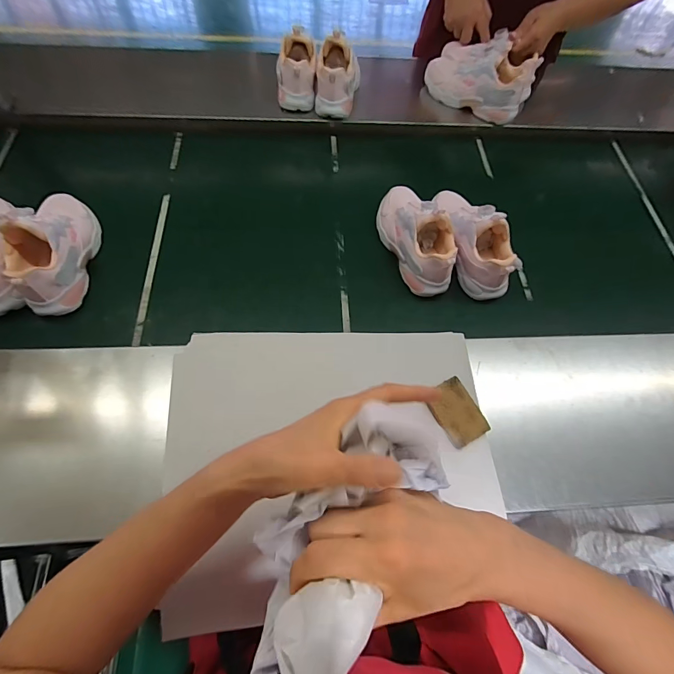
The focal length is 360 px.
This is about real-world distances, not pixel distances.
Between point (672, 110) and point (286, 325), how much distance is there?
1.084 meters

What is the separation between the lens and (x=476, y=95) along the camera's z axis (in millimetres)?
740

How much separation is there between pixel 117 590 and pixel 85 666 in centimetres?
5.0

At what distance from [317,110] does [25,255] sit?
579 millimetres

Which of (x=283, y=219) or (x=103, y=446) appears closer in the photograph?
(x=283, y=219)

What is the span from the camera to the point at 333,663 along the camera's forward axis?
0.581 feet

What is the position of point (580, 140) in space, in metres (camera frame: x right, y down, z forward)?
(0.571, -0.460, 0.851)

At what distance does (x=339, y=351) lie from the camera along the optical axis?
47.0cm

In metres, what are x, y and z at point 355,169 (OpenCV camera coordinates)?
(0.044, -0.392, 0.850)

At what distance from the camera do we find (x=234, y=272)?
604mm

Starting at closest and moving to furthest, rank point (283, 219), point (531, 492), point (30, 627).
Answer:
point (30, 627), point (531, 492), point (283, 219)

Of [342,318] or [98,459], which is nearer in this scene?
[342,318]

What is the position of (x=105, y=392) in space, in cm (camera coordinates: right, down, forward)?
(-67.4, 16.2, 105.8)

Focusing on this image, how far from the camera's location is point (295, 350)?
46.0 centimetres

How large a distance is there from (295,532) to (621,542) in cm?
65.7

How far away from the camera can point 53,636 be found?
24.5cm

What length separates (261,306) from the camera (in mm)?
575

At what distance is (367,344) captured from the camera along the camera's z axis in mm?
472

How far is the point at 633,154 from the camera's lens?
36.76 inches

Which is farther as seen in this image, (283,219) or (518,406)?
(283,219)

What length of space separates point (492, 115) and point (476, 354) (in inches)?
21.45

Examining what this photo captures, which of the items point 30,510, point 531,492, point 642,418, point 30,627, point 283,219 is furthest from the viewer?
point 30,510

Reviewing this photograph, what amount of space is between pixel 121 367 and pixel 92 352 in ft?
0.294
